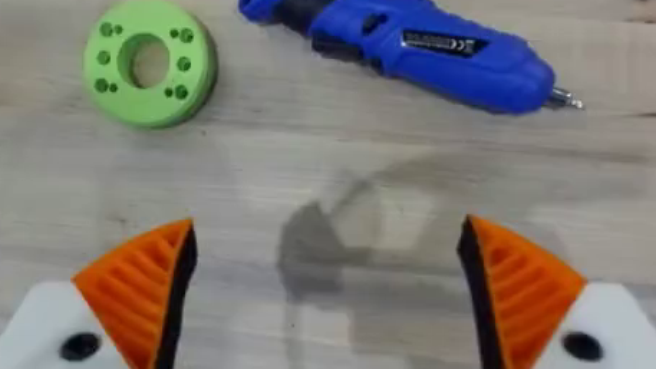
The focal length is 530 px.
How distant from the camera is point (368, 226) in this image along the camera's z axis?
364mm

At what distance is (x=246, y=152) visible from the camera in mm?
374

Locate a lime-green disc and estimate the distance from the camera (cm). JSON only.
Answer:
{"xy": [151, 62], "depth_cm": 37.8}

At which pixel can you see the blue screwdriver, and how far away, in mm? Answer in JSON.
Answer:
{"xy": [411, 35], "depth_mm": 324}

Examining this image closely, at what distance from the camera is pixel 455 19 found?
0.33 m

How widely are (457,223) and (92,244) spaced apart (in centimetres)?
26.4

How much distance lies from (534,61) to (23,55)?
35.8cm

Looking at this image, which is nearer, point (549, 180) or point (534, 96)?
point (534, 96)

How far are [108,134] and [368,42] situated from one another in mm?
200

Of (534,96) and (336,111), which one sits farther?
(336,111)

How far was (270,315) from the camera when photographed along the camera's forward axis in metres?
0.37

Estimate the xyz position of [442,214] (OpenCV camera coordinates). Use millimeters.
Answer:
(78, 21, 360)

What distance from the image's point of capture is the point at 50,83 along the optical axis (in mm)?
389

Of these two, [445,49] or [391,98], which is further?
[391,98]

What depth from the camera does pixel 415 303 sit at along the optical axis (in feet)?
1.18

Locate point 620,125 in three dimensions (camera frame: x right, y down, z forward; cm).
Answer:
(19.2, -3.8, 34.9)

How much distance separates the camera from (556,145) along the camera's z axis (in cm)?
35.3

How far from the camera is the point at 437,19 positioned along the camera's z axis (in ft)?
1.07

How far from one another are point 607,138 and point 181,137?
0.29 metres
